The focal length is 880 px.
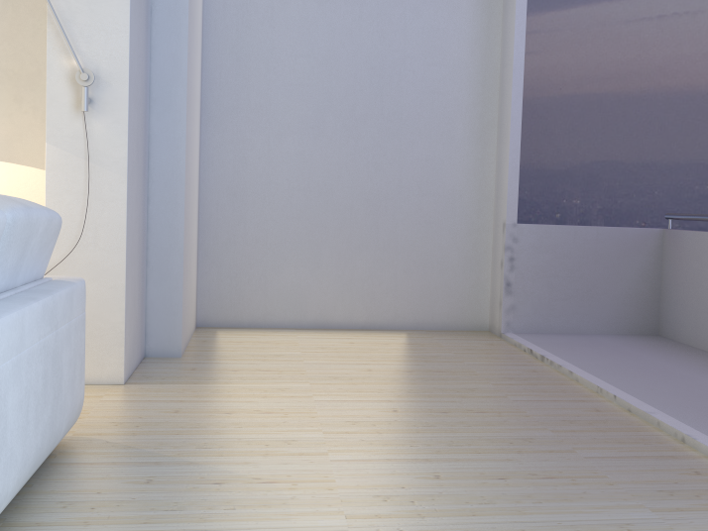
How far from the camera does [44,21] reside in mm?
4631

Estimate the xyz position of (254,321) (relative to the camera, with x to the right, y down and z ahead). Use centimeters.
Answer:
(-68, 38, 604)

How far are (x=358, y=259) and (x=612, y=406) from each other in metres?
2.56

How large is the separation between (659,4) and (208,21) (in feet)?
16.0

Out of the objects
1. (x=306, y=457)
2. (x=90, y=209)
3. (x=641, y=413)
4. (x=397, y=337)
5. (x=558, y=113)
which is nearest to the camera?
(x=306, y=457)

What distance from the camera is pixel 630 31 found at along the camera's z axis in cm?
876

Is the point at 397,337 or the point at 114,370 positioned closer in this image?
the point at 114,370

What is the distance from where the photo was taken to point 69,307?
9.38 ft

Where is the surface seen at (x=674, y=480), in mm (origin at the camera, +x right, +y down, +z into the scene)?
(1051, 707, 2823)

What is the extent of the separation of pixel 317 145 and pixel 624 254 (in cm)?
223

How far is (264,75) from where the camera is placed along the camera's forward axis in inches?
233

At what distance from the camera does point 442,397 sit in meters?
3.99

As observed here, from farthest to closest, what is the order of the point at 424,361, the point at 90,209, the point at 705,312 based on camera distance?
the point at 705,312
the point at 424,361
the point at 90,209

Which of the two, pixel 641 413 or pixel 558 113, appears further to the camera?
pixel 558 113

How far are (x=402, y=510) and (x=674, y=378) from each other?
2.42 m

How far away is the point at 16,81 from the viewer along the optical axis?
15.2 ft

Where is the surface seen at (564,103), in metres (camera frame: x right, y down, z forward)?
(2.26, -1.74, 9.31)

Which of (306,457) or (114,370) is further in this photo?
(114,370)

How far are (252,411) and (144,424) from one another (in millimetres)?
451

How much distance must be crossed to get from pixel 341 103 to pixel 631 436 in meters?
3.37

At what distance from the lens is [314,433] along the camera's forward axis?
3.32 meters

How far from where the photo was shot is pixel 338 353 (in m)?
5.11

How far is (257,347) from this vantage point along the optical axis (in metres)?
5.24
